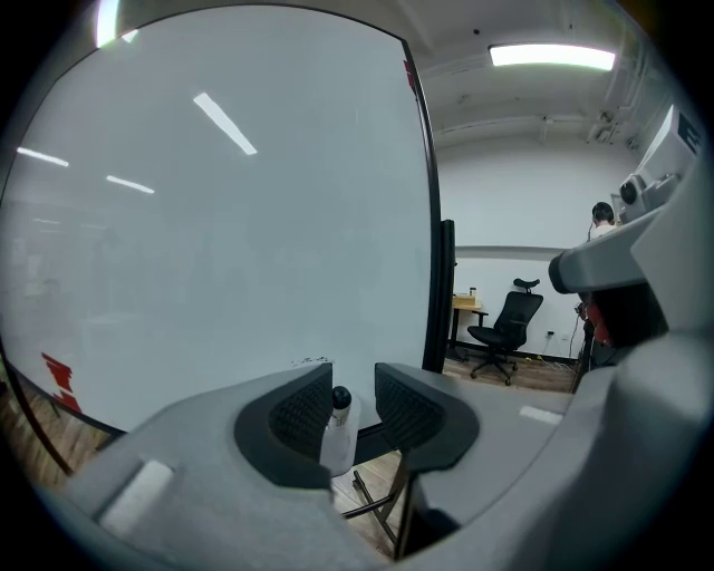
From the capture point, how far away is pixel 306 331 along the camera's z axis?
172 mm

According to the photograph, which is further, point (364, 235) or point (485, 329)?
point (485, 329)

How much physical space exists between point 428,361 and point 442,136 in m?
3.049

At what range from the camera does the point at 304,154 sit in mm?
154

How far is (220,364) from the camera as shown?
0.137 metres

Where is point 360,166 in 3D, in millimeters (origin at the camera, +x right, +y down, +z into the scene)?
(6, -142, 181)

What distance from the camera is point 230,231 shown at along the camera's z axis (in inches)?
5.33

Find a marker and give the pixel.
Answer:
[340,398]

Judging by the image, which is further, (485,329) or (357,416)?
(485,329)

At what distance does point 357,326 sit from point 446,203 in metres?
2.737

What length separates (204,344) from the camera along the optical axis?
0.131 meters

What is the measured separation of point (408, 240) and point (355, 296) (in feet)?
0.341

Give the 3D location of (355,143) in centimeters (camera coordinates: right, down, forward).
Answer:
(-0.1, -17.5, 17.5)

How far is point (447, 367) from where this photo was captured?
5.682 ft

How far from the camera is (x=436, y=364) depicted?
0.243 m

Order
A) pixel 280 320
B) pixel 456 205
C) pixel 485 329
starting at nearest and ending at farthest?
pixel 280 320 < pixel 485 329 < pixel 456 205

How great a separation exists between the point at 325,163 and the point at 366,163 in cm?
5.3

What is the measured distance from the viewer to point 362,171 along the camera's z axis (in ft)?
0.597
